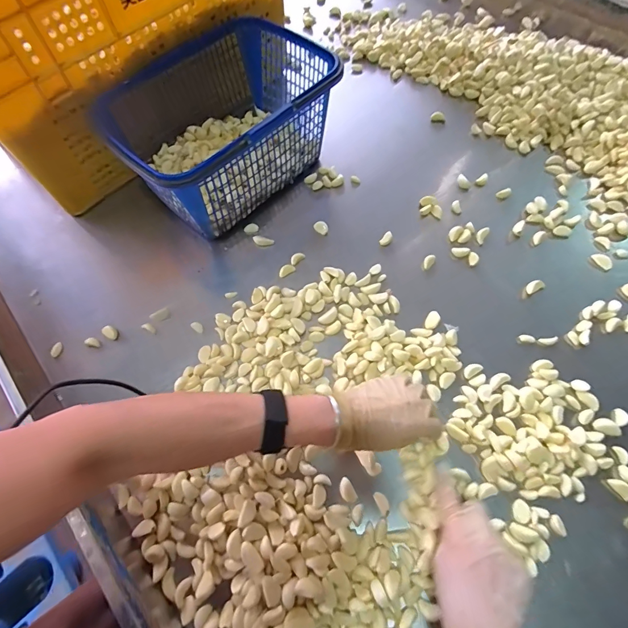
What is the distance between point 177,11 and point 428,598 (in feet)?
2.662

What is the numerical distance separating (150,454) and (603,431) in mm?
508

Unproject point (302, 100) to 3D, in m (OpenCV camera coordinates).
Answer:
(-0.017, -0.287, 0.502)

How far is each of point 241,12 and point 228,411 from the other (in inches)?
26.15

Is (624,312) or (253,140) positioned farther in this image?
(624,312)

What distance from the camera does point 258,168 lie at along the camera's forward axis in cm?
54.6

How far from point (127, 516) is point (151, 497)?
0.034m

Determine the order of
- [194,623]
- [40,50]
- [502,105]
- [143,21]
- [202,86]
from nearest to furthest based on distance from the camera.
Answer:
1. [194,623]
2. [40,50]
3. [143,21]
4. [202,86]
5. [502,105]

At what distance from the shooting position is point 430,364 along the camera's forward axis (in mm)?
509

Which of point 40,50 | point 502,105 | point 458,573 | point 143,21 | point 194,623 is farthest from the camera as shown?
point 502,105

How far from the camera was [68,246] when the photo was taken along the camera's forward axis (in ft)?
2.088

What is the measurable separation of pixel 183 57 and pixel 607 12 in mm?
821

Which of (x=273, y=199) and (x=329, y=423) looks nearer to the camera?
(x=329, y=423)

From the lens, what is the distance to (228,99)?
69.0 cm

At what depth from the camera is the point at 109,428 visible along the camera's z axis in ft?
0.941

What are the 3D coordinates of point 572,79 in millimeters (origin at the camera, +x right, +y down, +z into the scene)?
(462, -422, 696)

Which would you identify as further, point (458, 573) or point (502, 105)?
point (502, 105)

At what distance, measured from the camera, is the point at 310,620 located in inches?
15.15

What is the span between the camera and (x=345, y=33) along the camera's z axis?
841 millimetres

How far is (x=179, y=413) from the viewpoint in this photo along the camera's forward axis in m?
0.318

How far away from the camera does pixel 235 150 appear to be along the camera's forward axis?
467 mm

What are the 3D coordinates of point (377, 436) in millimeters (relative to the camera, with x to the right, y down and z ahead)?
(65, 128, 405)

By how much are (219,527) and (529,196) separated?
2.195 ft
